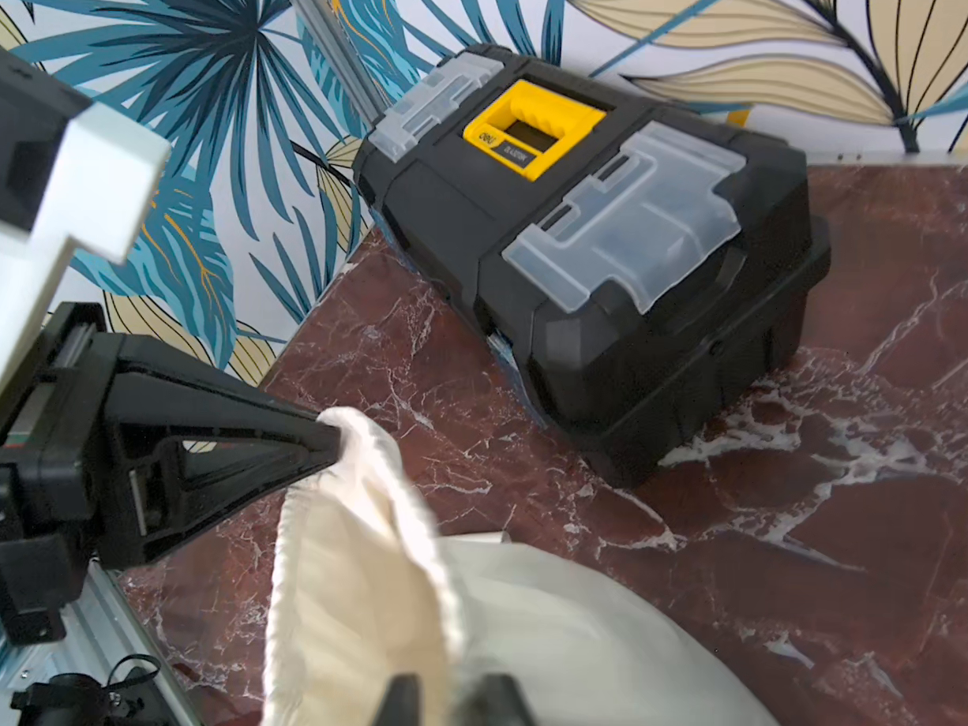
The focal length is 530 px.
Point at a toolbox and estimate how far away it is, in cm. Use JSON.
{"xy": [612, 230], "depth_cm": 32.2}
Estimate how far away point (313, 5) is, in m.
0.72
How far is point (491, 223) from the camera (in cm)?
38.1
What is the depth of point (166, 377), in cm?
18.4
